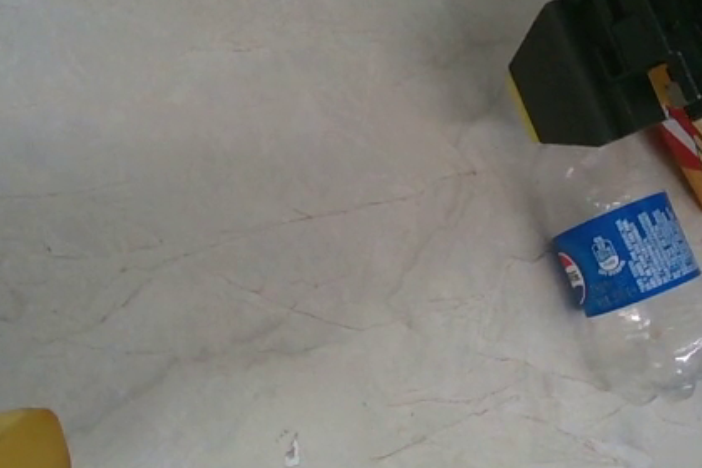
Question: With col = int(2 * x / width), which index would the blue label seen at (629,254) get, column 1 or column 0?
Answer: column 1

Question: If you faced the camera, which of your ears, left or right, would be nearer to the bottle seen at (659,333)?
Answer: left

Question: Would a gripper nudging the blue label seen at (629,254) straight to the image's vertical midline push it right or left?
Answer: left

